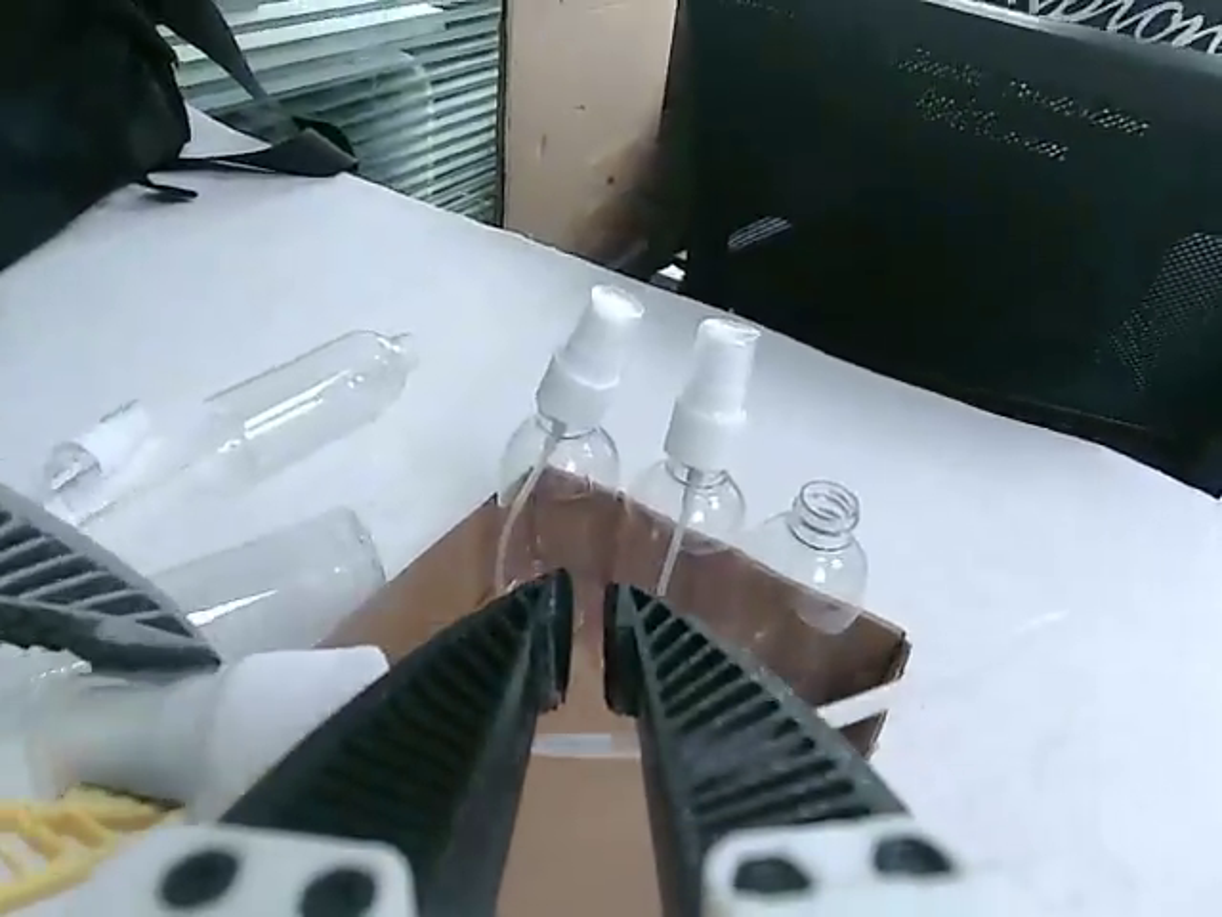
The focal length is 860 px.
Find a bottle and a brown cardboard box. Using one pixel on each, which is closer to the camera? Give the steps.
Bottle: at (808, 545), depth ≈ 25.3 cm
Brown cardboard box: at (583, 854), depth ≈ 27.9 cm
Compare the depths: 25.3 < 27.9
Closer: bottle
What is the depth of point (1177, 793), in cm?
32.6
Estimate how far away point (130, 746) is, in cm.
11.1
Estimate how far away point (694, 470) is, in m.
0.267
